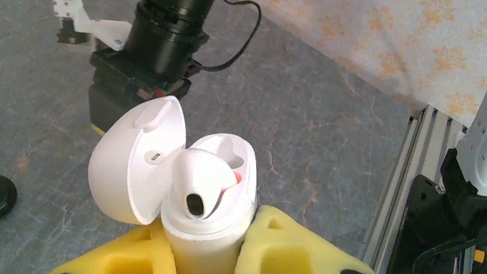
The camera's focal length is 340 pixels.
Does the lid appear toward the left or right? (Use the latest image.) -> Left.
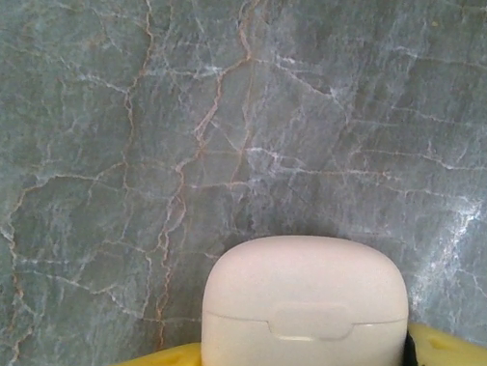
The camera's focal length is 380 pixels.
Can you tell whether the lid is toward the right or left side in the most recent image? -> Right.
